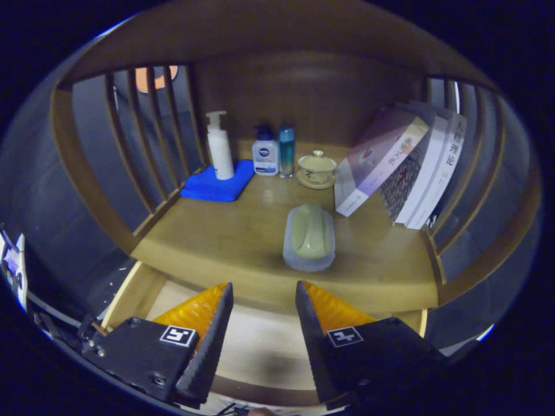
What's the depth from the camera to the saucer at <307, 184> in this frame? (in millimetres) 386 mm.
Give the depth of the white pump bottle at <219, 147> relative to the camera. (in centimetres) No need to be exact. 38 cm.
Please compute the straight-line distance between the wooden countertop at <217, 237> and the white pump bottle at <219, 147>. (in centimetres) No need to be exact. 22 cm.
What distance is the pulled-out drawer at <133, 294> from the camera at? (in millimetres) 241 mm.
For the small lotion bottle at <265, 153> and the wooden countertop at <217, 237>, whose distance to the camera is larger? The small lotion bottle.
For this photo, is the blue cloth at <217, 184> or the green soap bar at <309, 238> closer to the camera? The green soap bar.
